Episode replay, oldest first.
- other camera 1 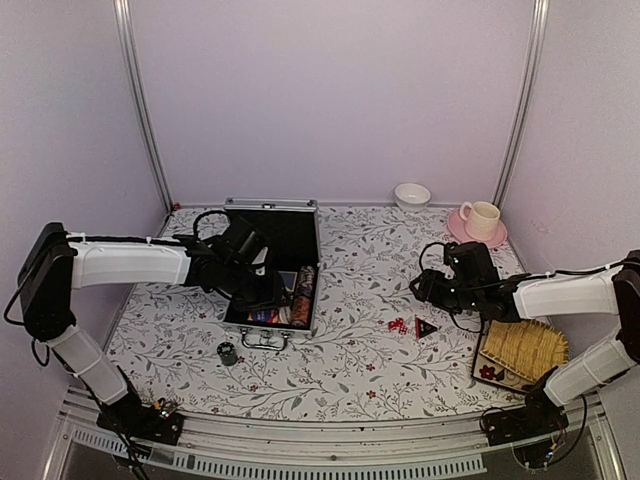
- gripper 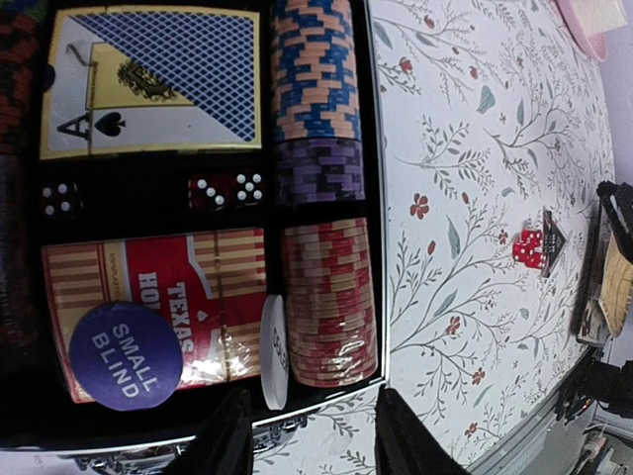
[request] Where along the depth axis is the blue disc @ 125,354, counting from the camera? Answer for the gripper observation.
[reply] Approximately 11 centimetres
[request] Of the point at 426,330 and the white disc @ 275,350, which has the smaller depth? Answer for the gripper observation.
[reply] The white disc @ 275,350
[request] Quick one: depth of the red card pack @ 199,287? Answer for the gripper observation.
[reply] Approximately 13 centimetres
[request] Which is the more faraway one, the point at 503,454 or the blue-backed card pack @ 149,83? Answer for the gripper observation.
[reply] The point at 503,454
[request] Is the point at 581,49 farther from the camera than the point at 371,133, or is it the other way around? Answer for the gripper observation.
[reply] The point at 581,49
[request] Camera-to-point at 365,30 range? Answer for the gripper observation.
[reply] Approximately 14 centimetres
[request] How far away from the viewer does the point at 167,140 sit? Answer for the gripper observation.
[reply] Approximately 12 centimetres
